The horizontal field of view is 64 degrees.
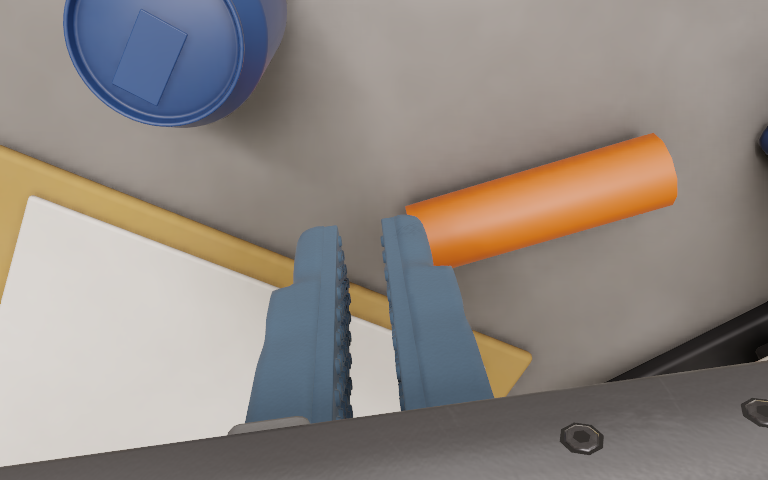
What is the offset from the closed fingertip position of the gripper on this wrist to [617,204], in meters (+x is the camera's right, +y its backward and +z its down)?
(0.111, -0.114, -0.020)

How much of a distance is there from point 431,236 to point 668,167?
10.9cm

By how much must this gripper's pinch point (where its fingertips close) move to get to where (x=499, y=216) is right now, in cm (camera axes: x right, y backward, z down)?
(5.8, -11.5, -1.4)

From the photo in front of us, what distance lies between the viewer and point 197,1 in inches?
6.79

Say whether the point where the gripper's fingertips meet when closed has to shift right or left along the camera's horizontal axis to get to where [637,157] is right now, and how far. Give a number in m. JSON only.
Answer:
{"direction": "right", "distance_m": 0.119}

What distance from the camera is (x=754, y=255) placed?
0.336m

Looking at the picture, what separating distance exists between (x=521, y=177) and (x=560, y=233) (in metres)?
0.032

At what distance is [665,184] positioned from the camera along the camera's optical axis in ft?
0.900

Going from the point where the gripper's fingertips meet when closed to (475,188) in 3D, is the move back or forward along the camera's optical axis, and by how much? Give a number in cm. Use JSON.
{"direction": "forward", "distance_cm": 12.6}

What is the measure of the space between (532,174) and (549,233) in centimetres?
2.8

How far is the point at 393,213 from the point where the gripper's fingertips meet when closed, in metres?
0.150

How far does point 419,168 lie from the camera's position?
0.991 feet

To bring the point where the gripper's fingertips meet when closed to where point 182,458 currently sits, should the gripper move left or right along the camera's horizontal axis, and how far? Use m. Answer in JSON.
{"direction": "left", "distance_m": 0.019}

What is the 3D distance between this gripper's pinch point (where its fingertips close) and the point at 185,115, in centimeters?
7.3

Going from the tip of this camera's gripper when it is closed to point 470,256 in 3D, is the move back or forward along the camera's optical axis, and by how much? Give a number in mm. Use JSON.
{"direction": "forward", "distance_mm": 124}

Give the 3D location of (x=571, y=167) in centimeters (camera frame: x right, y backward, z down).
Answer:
(8.6, -28.1, -3.3)

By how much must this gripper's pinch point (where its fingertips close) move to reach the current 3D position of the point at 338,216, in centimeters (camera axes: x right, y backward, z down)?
(-1.8, -14.8, -1.6)

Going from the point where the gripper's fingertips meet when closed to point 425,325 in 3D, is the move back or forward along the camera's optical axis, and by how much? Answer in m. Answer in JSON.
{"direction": "back", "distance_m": 0.051}

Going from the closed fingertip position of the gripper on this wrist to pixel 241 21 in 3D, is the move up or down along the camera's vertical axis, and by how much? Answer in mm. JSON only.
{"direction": "up", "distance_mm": 67}

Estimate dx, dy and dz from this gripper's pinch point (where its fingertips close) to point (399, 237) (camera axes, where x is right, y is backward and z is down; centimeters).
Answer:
(0.9, 1.8, -0.4)
